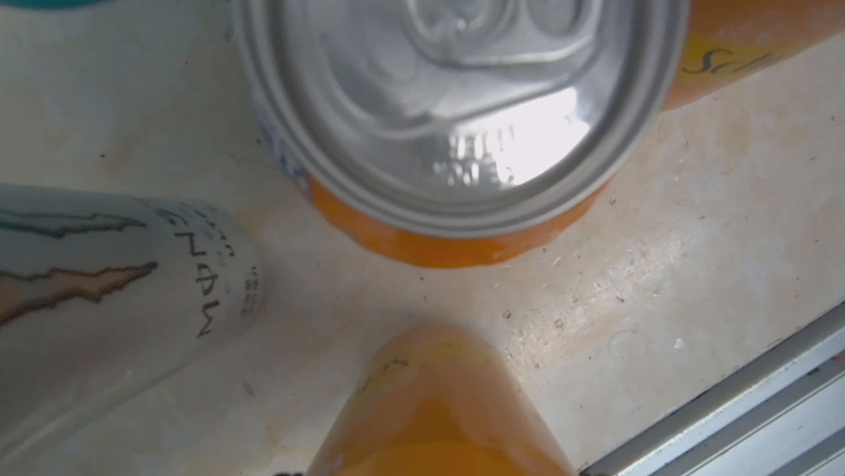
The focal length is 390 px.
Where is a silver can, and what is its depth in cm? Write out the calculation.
Pixel: (460, 31)
Edges: (245, 63), (675, 63)
Size in pixels = 675 - 245 = 430 px
Physical size ≈ 5.1 cm
Depth = focal length * physical size / size in pixels = 390 * 5.1 / 430 = 4.6 cm
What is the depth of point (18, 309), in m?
0.063
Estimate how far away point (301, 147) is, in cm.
4.6
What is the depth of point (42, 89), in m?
0.153
